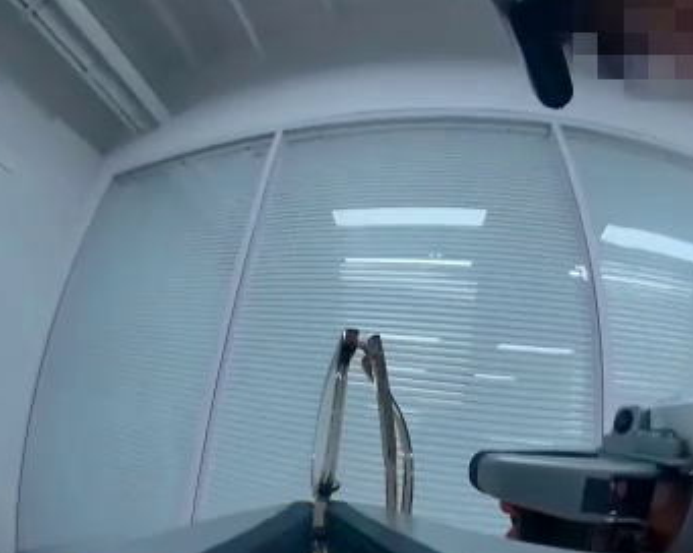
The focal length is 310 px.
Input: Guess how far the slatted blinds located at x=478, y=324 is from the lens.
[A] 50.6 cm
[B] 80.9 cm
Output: B
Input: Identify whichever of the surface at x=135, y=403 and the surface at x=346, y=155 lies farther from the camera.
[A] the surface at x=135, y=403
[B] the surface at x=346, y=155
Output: B
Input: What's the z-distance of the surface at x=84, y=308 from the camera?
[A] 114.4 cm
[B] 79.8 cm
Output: A
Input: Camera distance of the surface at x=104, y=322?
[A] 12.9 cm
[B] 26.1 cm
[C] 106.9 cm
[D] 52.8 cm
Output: C
